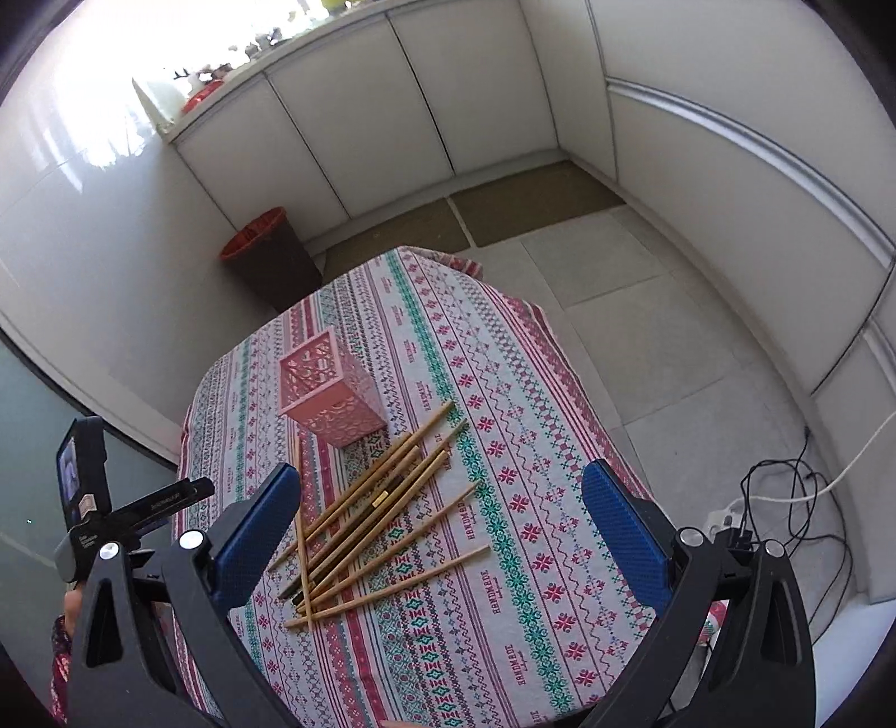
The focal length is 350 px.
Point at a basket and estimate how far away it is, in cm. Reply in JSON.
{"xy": [330, 392], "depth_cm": 30.2}
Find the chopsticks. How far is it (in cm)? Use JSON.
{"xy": [381, 521], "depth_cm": 30.5}
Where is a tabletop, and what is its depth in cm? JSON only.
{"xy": [504, 560], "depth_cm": 25.5}
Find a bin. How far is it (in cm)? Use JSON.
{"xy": [269, 257], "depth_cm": 89.7}
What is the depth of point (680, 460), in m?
0.459
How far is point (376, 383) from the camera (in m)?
0.409
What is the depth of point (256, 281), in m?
0.947
